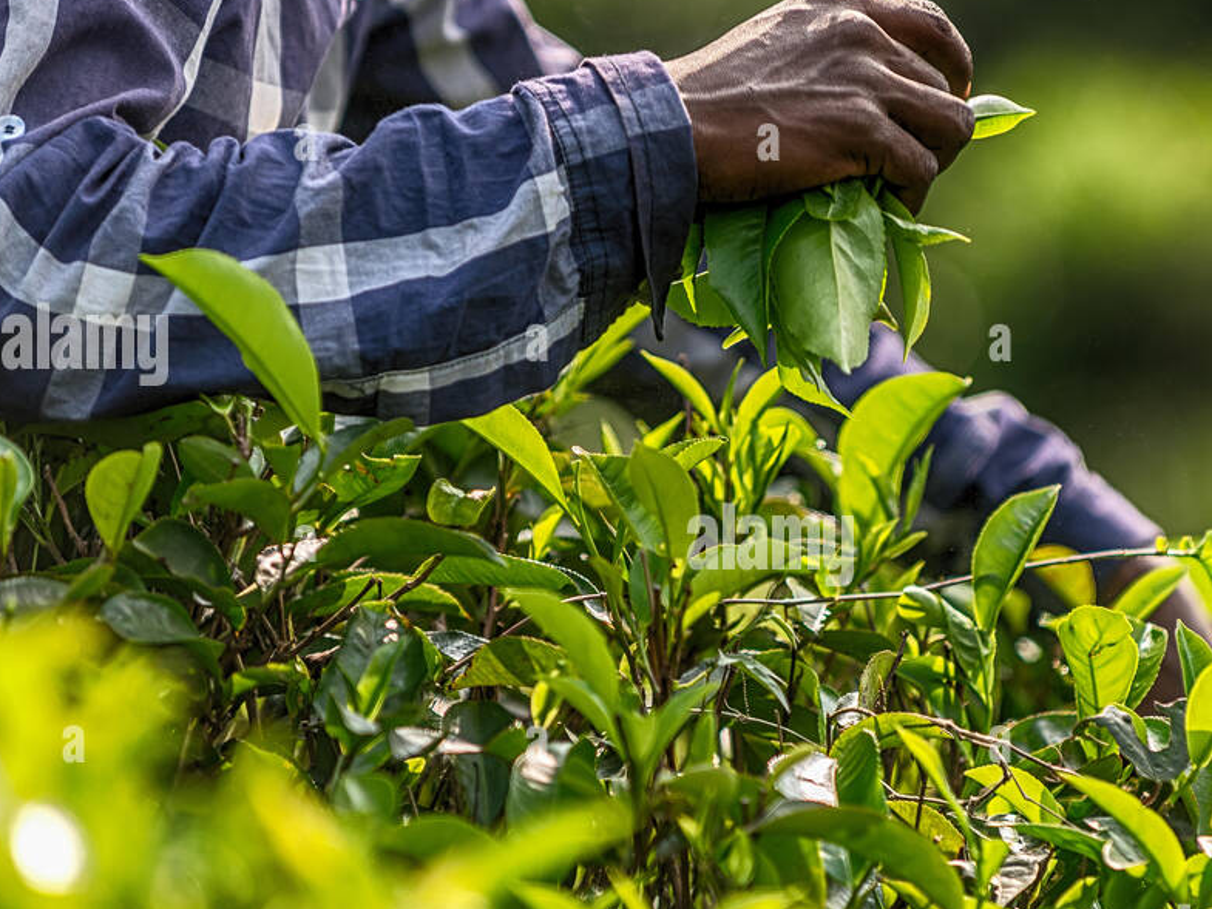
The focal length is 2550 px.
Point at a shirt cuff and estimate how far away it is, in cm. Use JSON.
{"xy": [622, 178], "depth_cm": 97.9}
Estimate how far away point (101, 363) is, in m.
0.97
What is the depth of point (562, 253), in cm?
99.1
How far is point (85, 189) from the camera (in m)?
0.97
